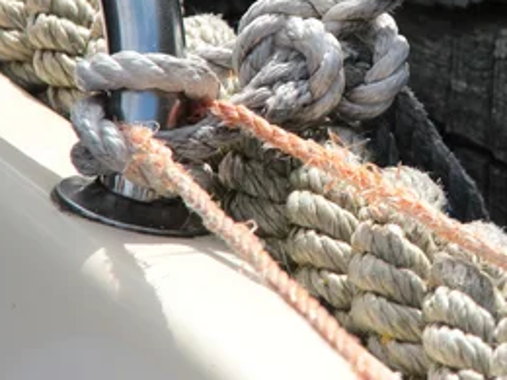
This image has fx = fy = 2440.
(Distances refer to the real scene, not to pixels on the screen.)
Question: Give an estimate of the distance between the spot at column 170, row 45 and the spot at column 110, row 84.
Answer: 35 mm.

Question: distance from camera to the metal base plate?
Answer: 1054 mm.

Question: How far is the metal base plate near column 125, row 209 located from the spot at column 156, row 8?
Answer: 89 mm.

